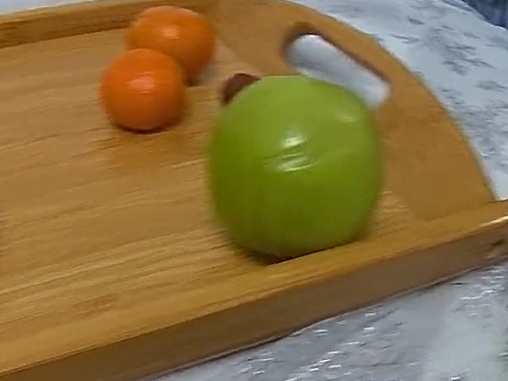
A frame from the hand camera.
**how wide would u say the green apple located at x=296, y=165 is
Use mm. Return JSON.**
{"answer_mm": 56}

